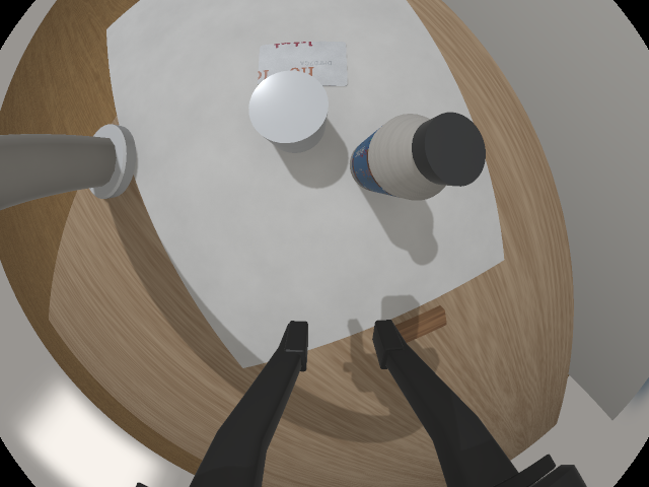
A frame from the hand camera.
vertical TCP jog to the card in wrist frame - 19cm up
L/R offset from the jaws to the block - 11cm to the right
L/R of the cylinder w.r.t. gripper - left
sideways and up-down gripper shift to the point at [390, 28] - 6cm to the right and 24cm up
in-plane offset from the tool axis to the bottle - 3cm to the right and 8cm up
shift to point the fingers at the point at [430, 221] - 10cm to the right and 2cm up
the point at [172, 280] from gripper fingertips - 23cm
